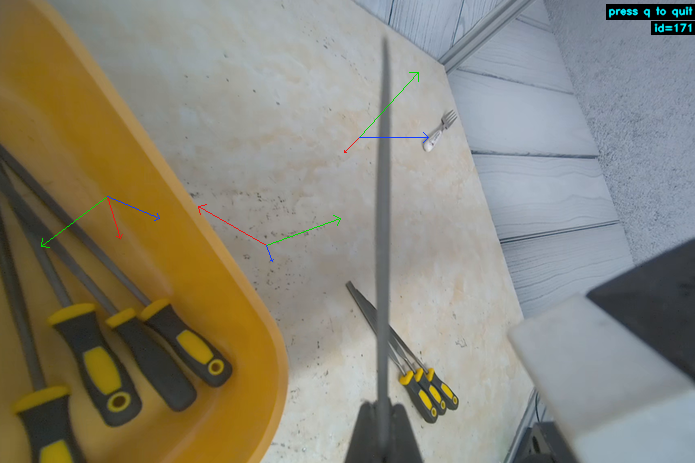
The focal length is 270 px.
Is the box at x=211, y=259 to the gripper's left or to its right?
left
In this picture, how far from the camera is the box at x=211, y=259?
14.3 centimeters
